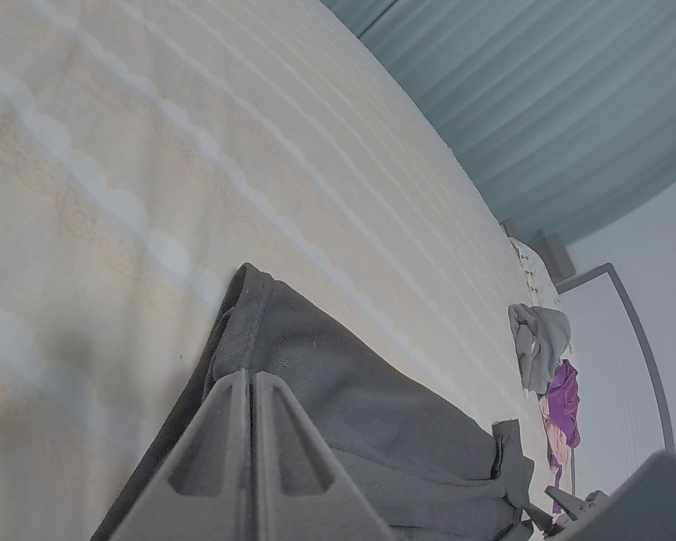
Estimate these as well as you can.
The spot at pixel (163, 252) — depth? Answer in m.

0.125 m.

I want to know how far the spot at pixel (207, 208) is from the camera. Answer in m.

0.154 m.

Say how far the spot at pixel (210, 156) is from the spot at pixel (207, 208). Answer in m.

0.042 m.

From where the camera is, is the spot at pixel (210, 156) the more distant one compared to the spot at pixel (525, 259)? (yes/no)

No.

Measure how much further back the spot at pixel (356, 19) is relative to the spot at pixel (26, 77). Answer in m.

1.025 m.

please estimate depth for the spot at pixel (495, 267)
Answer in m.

0.795 m.

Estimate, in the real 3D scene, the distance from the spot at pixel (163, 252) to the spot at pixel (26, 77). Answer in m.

0.129 m.

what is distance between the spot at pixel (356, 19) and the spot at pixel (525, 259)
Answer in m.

1.357 m.

